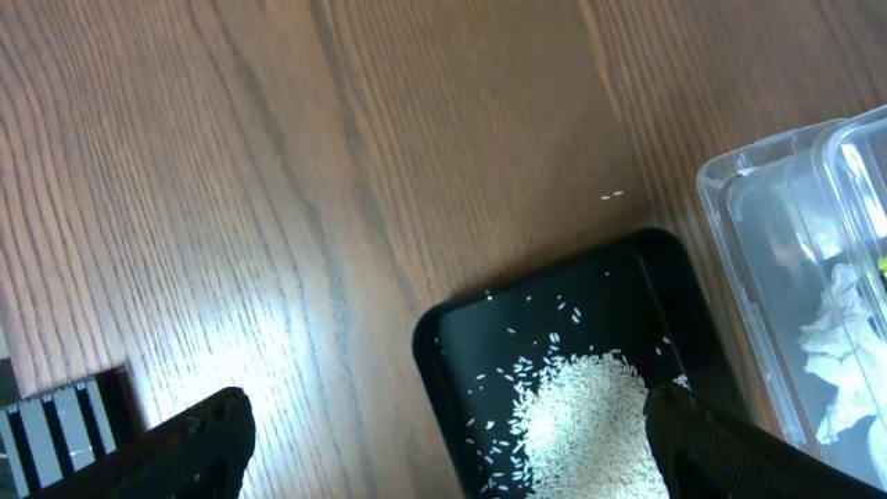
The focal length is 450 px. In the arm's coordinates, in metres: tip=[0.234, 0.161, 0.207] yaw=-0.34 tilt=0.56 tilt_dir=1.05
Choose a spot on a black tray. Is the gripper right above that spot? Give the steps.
Black tray: at (629, 284)
Going straight down, the gripper lands at: (412, 329)
Gap right in the picture ≈ 0.154 m
Gap up in the picture ≈ 0.031 m
Picture right, in the arm's axes = (cos(yaw), sin(yaw)) = (cos(-0.34), sin(-0.34)) = (0.943, -0.333)
Picture up, in the arm's axes = (-sin(yaw), cos(yaw)) = (0.333, 0.943)
Move = gap right * picture right + gap up * picture up = 0.154 * (0.943, -0.333) + 0.031 * (0.333, 0.943) = (0.156, -0.022) m
Goal = tip + move = (0.234, 0.161) + (0.156, -0.022) = (0.390, 0.139) m
Distance to move = sqrt(0.156^2 + (-0.022)^2) = 0.158 m
Lined up (within 0.02 m)? 0.158 >= 0.02, so no
